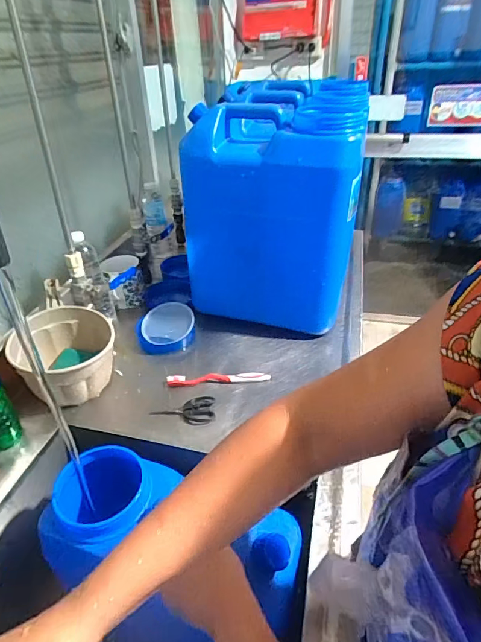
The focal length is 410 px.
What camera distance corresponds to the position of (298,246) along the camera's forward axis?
73.3cm

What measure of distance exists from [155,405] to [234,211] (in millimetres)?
372

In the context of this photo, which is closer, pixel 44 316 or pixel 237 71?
pixel 44 316

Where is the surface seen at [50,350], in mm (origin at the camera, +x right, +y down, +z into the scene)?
(-358, 55, 769)

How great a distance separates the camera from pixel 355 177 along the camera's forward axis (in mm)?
679

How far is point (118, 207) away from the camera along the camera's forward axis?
1.209 m

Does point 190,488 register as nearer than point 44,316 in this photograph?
Yes

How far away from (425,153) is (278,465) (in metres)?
2.008

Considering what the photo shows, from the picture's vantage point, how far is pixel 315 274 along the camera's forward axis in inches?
29.80

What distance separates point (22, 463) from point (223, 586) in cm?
41.1

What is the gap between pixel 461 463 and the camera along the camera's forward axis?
0.790 feet

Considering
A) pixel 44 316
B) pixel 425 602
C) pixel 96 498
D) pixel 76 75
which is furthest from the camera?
pixel 76 75

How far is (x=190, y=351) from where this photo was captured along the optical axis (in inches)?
32.09

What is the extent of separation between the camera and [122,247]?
965 mm

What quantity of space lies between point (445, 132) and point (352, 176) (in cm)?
156.4

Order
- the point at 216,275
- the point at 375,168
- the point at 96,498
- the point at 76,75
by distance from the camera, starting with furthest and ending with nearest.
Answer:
the point at 375,168
the point at 76,75
the point at 216,275
the point at 96,498

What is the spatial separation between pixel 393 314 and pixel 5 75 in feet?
7.219

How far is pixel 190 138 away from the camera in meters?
0.697

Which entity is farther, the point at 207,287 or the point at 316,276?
the point at 207,287

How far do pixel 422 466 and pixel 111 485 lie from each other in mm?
429

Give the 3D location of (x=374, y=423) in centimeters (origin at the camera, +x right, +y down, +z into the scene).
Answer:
(10.5, 8.1, 32.1)

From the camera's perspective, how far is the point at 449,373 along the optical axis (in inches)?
10.76

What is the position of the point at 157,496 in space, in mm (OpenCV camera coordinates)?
(-106, 224, 521)
